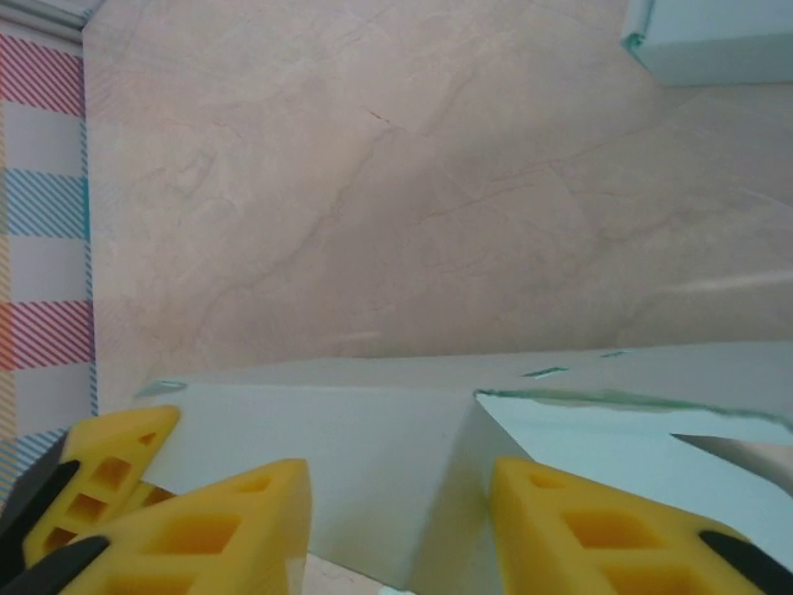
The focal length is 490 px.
### How far is the box seen at 409,471 displaced sideways from the gripper fingers? Measure in cm.
right 0.2

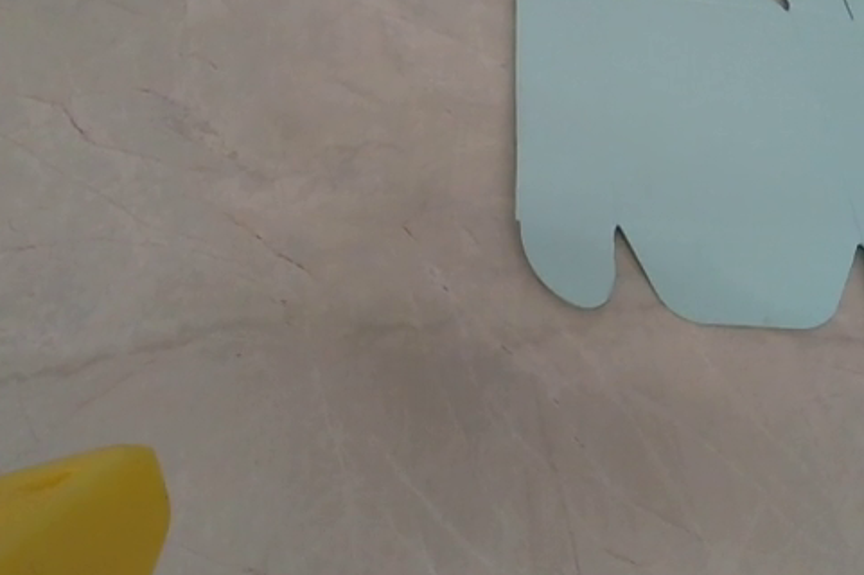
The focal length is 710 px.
### How far is the box seen at 739,142 displaced sideways from the gripper fingers? Measure in cm.
right 10.0

